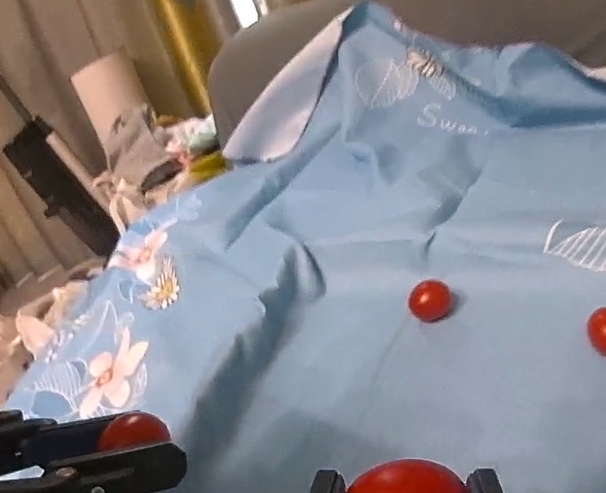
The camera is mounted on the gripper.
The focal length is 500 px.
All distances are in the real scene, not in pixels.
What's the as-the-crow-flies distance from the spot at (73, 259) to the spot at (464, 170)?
The distance is about 176.6 cm.
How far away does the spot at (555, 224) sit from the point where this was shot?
It's 30.8 cm away.
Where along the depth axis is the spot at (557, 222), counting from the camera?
Approximately 30.9 cm.
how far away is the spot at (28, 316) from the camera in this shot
I'd say 73.7 cm.
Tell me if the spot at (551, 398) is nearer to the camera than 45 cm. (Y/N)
Y
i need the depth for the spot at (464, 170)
Approximately 45.7 cm.
